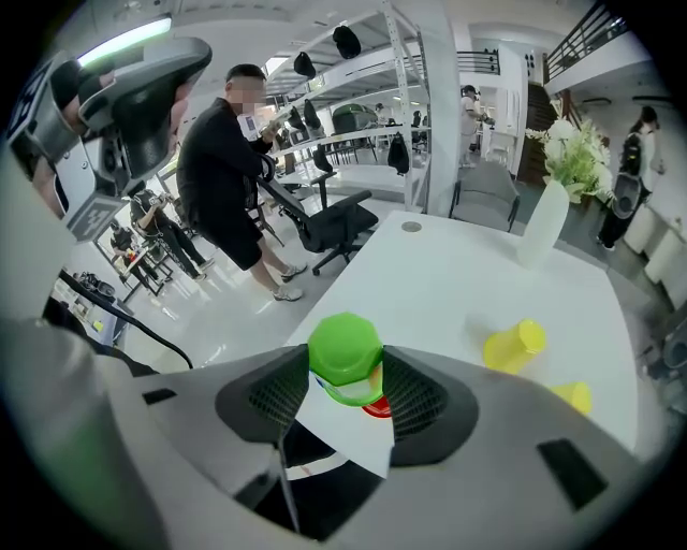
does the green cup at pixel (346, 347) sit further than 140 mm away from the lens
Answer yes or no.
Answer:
no
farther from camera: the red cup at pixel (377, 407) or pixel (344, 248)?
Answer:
pixel (344, 248)
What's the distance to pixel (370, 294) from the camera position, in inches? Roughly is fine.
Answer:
12 in
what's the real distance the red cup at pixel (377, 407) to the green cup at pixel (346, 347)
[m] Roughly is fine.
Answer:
0.09 m
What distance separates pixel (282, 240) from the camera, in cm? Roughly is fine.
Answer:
212 cm
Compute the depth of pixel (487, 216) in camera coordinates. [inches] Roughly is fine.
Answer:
39 in
